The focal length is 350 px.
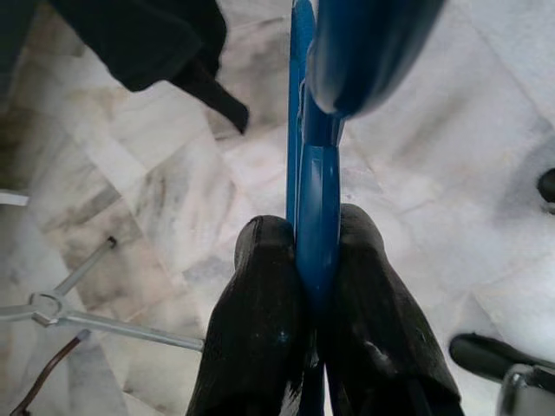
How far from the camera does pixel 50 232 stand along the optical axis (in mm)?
1140

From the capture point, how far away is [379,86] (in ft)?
0.23

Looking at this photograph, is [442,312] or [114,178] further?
[114,178]

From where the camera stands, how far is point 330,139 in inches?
2.87

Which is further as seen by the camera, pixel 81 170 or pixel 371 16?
pixel 81 170

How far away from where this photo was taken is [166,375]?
35.54 inches

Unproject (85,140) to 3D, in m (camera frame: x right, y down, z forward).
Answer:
(-0.622, -0.213, 1.124)

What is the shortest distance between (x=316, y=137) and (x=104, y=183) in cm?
113.4

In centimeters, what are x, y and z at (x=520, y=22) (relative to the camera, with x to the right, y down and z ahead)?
(46.3, -35.8, 68.0)

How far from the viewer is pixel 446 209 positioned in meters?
0.68

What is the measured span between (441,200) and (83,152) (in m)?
1.05

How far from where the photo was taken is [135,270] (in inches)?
38.60

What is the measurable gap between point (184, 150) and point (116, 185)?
0.26m

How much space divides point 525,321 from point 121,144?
107.6 cm

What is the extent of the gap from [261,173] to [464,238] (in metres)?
0.46

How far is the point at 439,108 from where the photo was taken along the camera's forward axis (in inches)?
28.00

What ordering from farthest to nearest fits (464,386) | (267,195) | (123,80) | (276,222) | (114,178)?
1. (114,178)
2. (267,195)
3. (464,386)
4. (123,80)
5. (276,222)

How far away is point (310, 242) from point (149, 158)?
1023 millimetres

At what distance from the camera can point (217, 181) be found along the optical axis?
2.977 feet

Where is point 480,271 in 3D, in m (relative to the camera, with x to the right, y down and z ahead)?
(0.367, 0.118, 0.645)

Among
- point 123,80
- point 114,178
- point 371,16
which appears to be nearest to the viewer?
point 371,16

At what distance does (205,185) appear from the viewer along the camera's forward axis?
92.1 cm

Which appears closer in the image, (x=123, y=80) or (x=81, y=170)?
(x=123, y=80)
